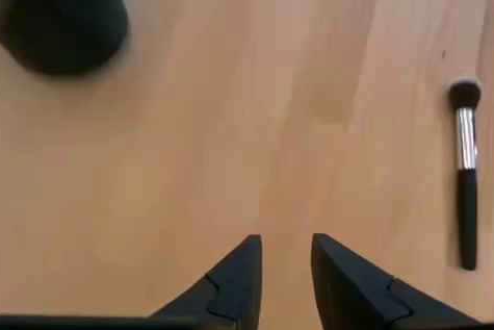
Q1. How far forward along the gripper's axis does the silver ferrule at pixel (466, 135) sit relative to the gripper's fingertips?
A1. approximately 165 mm

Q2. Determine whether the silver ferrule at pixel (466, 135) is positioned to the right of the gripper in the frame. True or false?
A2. true

